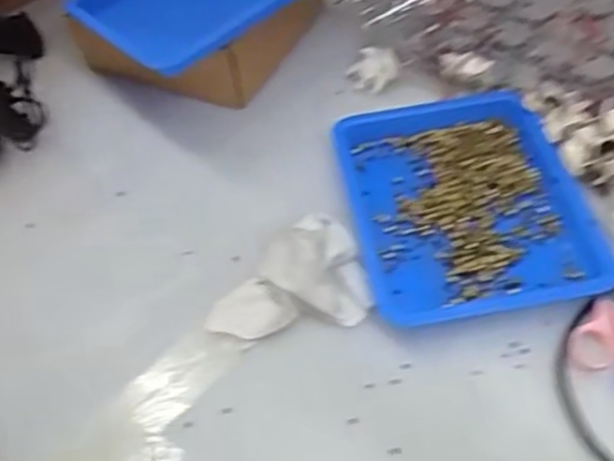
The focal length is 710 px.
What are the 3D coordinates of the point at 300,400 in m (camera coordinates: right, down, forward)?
(-0.004, 0.115, 0.485)

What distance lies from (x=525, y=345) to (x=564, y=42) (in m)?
0.322

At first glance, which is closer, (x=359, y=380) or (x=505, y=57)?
(x=359, y=380)

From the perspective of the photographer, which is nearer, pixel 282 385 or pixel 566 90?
pixel 282 385

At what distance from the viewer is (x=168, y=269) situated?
569mm

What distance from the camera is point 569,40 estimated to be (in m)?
0.666

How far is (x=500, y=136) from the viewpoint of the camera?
61.9 cm

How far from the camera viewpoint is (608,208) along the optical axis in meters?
0.538

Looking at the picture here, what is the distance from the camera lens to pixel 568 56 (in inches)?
25.03

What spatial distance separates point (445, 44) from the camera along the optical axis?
674 millimetres

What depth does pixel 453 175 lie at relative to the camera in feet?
1.957

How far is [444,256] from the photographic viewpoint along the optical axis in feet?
1.795

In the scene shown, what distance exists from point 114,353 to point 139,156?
20.4 cm

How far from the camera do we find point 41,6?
82.9cm

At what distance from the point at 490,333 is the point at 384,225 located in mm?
122

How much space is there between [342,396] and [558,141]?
281 millimetres

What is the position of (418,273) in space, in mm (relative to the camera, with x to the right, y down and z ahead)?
(85, 32, 541)

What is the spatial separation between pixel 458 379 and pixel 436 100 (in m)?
0.262

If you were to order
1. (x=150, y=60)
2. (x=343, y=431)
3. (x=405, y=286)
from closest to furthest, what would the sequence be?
(x=343, y=431), (x=405, y=286), (x=150, y=60)

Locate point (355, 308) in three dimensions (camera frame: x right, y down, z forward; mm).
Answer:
(35, 57, 522)

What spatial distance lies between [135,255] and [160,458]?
6.82 inches

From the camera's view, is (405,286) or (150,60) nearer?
(405,286)

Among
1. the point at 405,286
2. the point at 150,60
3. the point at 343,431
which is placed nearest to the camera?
the point at 343,431
